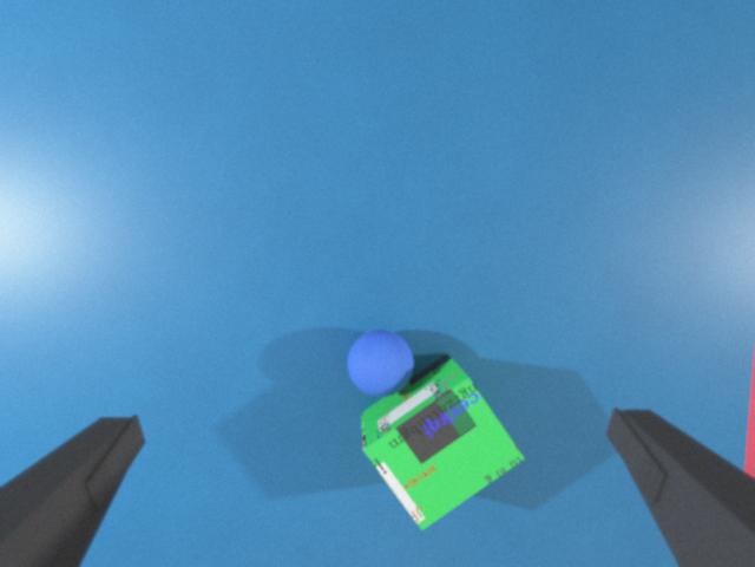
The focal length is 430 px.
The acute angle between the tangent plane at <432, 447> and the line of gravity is 90 degrees.
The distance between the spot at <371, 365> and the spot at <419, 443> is 5.3 cm.
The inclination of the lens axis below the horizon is 84 degrees.
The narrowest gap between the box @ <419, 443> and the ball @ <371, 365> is 0.6 cm.
